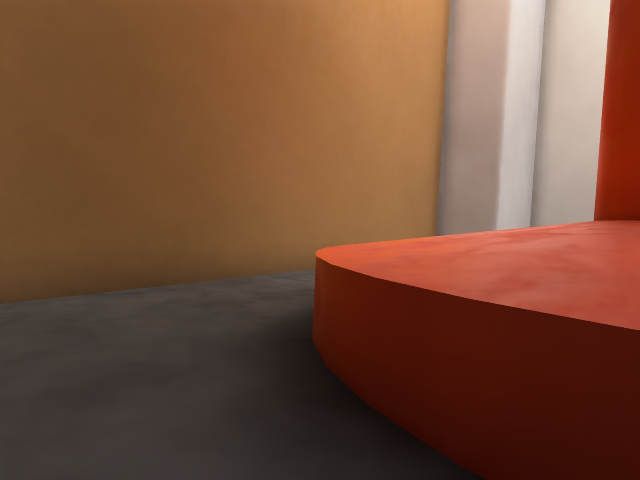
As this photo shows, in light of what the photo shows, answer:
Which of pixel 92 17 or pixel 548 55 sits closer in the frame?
pixel 92 17

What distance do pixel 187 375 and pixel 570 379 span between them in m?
0.148

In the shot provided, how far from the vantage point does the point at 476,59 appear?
98.9 cm

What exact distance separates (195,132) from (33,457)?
0.369 m

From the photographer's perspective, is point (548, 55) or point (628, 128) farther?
point (548, 55)

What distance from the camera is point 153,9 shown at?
0.396 m

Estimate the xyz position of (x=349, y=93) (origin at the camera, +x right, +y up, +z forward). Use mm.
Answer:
(47, 233, 682)

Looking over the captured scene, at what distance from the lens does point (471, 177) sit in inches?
39.29

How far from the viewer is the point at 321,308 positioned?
228mm

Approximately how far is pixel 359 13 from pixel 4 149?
0.567 meters

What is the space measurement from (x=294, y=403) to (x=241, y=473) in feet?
0.158

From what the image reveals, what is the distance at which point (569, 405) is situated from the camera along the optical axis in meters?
0.105

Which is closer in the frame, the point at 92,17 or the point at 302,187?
the point at 92,17

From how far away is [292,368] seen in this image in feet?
0.667

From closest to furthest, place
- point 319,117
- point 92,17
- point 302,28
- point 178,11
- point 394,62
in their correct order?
point 92,17, point 178,11, point 302,28, point 319,117, point 394,62

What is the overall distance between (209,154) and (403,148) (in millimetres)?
502

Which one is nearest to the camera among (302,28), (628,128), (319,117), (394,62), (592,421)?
(592,421)

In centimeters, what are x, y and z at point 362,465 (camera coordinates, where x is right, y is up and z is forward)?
(1.2, -6.6, 12.5)

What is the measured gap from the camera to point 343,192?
68.6 cm

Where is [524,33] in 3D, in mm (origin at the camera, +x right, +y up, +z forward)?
(512, 517, 1072)

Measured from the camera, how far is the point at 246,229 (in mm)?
513

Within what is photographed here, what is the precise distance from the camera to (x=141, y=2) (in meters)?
0.386

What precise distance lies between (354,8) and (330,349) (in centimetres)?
63.4
